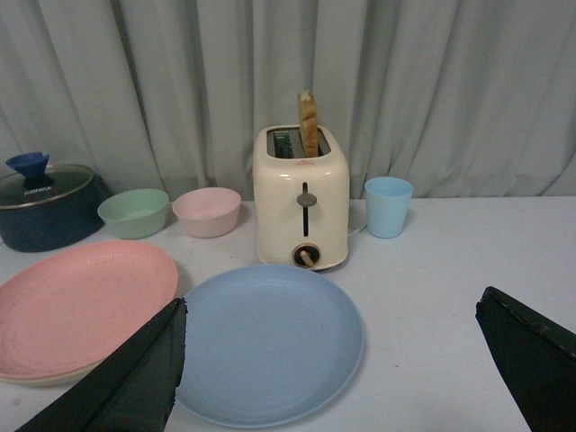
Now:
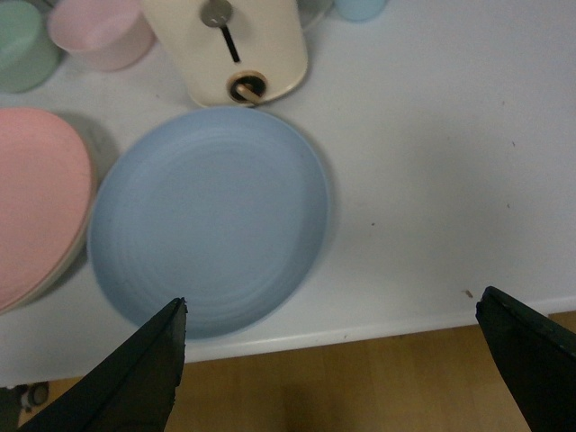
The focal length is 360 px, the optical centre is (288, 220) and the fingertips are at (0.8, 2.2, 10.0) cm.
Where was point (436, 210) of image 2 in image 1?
[451, 363]
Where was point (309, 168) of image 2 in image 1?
[347, 318]
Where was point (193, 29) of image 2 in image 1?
[286, 208]
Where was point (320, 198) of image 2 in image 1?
[355, 340]
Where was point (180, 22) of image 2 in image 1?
[280, 203]
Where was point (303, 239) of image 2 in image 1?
[337, 367]
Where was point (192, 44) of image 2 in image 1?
[279, 218]
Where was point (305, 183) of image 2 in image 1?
[342, 325]
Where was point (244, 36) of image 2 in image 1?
[315, 219]
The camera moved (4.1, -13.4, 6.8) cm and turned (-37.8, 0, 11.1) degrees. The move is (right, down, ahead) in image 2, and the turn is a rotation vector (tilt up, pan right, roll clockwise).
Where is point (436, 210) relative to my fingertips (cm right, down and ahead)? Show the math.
Same point in image 1: (451, 363)
Lens distortion: small
Without the rotation = (451, 363) rotated by (37.8, 0, -11.1) degrees = (451, 83)
Parallax in y = 83 - 210 = -127 px
Pixels from centre = 83 - 220 = -137 px
Depth = (focal length * move down - pixels from centre * move ahead) / parallax = (360 * (-13.4) - (-137) * 6.8) / (-127) = (-4824 - (-931.6)) / (-127) = -3892.4 / (-127) = 30.6 cm
Right of the camera = (x - centre x) * depth / focal length = (436 - 288) * 30.6 / 360 = 12.6 cm
Down from the camera = (y - centre y) * depth / focal length = (210 - 220) * 30.6 / 360 = -0.8 cm
From the fingertips = (right, down, depth) - fingertips = (12.6, -0.8, 30.6) - (0.8, 2.2, 10.0) = (11.8, -3.0, 20.6) cm
Would closing now pinch that exact spot? no
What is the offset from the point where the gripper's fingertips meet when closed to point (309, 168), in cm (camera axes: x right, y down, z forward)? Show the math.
Same point in image 1: (347, 318)
Lens distortion: small
Without the rotation = (347, 318) rotated by (37.8, 0, -11.1) degrees = (344, 57)
Parallax in y = 57 - 168 = -111 px
Pixels from centre = 57 - 220 = -163 px
Depth = (focal length * move down - pixels from centre * move ahead) / parallax = (360 * (-13.4) - (-163) * 6.8) / (-111) = (-4824 - (-1108.4)) / (-111) = -3715.6 / (-111) = 33.5 cm
Right of the camera = (x - centre x) * depth / focal length = (309 - 288) * 33.5 / 360 = 2.0 cm
Down from the camera = (y - centre y) * depth / focal length = (168 - 220) * 33.5 / 360 = -4.8 cm
From the fingertips = (right, down, depth) - fingertips = (2.0, -4.8, 33.5) - (0.8, 2.2, 10.0) = (1.2, -7.0, 23.5) cm
Would closing now pinch that exact spot? no
